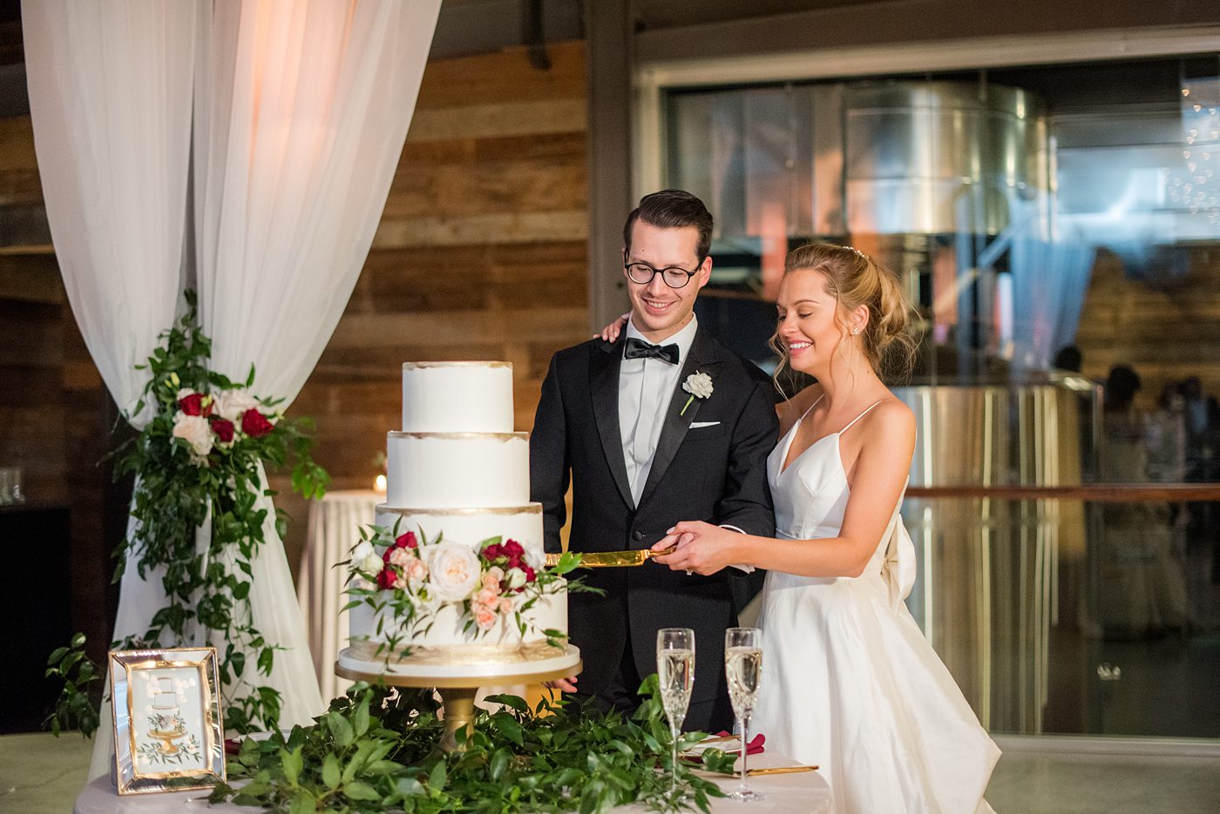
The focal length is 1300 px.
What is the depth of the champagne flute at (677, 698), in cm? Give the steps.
Endpoints: (675, 628), (675, 786)
Physical size: about 23.5 cm
Size in pixels = 786 - 628 = 158 px
Depth = focal length * physical size / size in pixels = 1300 * 23.5 / 158 = 193.4 cm
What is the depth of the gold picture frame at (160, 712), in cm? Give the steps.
Endpoints: (167, 648), (167, 791)
Physical size: about 22.6 cm
Size in pixels = 791 - 648 = 143 px
Depth = focal length * physical size / size in pixels = 1300 * 22.6 / 143 = 205.5 cm
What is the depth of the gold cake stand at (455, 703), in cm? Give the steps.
Endpoints: (335, 670), (581, 672)
Physical size: about 37.6 cm
Size in pixels = sqrt((581 - 335)^2 + (672 - 670)^2) = 246 px
Depth = focal length * physical size / size in pixels = 1300 * 37.6 / 246 = 198.7 cm
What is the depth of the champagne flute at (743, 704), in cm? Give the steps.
Endpoints: (742, 627), (742, 800)
Physical size: about 26.0 cm
Size in pixels = 800 - 627 = 173 px
Depth = focal length * physical size / size in pixels = 1300 * 26.0 / 173 = 195.4 cm
